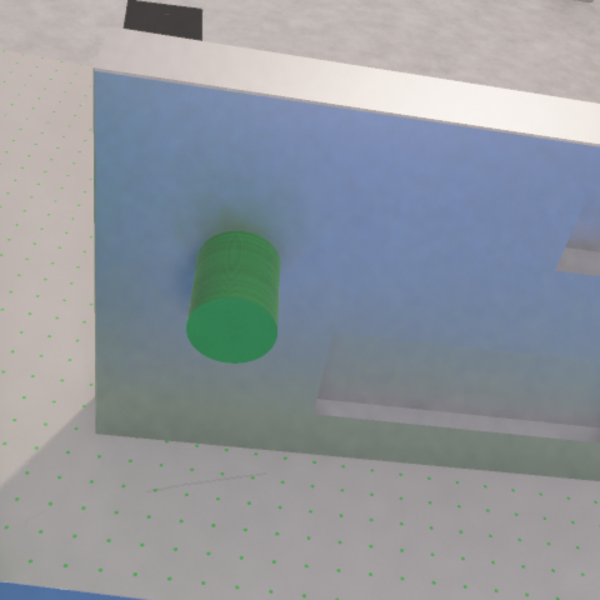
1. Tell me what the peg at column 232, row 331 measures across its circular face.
0.022 m.
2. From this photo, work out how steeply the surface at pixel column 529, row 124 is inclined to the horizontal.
0 deg.
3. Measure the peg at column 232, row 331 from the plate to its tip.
0.026 m.
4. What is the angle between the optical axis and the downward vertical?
49 deg.
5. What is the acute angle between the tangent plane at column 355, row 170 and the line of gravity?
0 deg.
